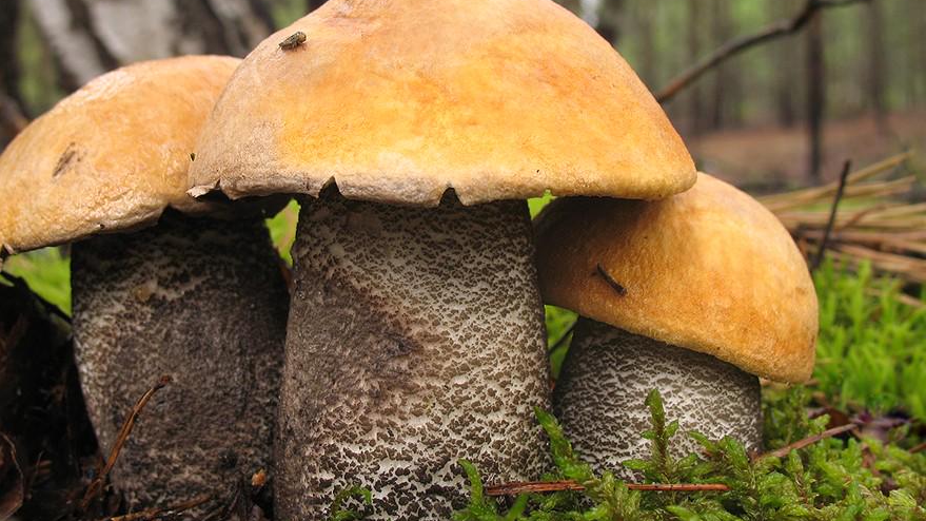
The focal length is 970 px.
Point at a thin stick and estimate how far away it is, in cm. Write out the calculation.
Location: (580, 487)
Opposite edges: (486, 487), (730, 487)
Size in pixels = 730 - 486 = 244 px
Physical size: about 6.0 cm
Distance from the camera = focal length * physical size / size in pixels = 970 * 6.0 / 244 = 23.9 cm
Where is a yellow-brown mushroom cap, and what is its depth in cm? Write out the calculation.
Location: (439, 103)
Opposite edges: (219, 99), (659, 108)
Size in pixels = sqrt((659 - 219)^2 + (108 - 99)^2) = 440 px
Physical size: about 9.7 cm
Distance from the camera = focal length * physical size / size in pixels = 970 * 9.7 / 440 = 21.4 cm
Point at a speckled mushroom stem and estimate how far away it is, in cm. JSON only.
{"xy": [411, 360], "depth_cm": 23.5}
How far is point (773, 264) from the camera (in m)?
0.248
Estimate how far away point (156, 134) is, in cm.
24.7
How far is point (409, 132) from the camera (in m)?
0.203
